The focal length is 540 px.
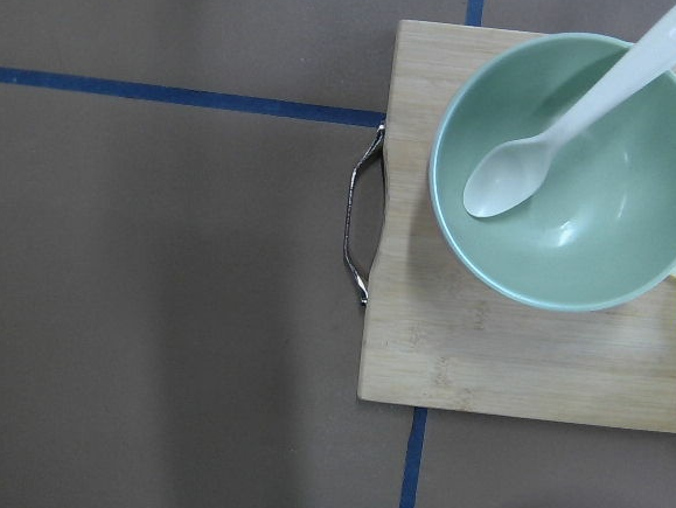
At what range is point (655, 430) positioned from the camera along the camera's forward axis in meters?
0.340

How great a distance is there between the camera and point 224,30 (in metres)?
0.346

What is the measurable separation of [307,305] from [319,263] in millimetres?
29

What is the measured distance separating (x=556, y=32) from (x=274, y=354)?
0.277 metres

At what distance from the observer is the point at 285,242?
0.356 m

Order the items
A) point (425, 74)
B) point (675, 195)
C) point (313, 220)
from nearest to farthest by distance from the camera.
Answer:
point (675, 195) → point (425, 74) → point (313, 220)

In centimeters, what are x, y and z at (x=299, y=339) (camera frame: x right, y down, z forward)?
(-2.5, 5.7, 36.0)

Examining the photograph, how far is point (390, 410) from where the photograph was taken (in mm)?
361

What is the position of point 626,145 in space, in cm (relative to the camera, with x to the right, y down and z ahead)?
(15.7, -5.9, 28.9)

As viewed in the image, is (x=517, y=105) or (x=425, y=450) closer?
(x=517, y=105)

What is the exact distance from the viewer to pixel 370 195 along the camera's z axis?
35.1cm

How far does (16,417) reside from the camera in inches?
14.61

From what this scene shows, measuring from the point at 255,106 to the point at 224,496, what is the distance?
0.261 m

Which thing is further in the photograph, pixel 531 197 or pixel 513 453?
pixel 513 453

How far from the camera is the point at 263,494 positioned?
36.8 cm

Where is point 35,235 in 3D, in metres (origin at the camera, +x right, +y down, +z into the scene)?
(-0.199, -0.012, 0.362)

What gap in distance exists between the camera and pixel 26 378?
0.369 m

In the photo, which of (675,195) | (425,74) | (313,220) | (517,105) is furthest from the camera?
(313,220)

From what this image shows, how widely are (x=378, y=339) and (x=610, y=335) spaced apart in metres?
0.146

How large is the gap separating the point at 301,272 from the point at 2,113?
221 mm

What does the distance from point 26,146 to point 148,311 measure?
13.4 centimetres

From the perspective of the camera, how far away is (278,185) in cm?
35.3

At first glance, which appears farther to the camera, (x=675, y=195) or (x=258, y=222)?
(x=258, y=222)
